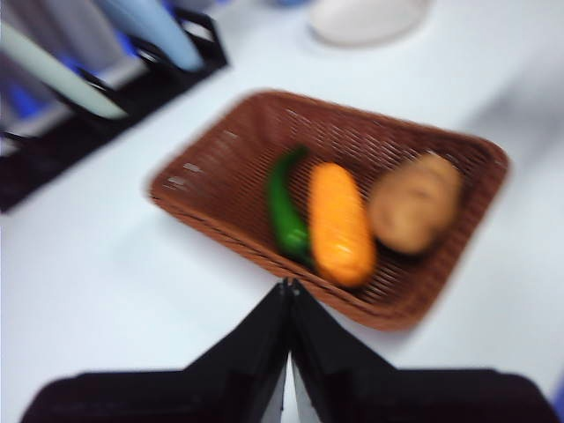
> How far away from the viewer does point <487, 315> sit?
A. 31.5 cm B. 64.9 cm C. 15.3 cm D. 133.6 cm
A
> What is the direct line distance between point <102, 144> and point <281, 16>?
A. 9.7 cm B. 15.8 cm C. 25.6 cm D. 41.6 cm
D
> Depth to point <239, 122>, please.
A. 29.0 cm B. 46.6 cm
B
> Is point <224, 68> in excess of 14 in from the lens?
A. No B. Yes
B
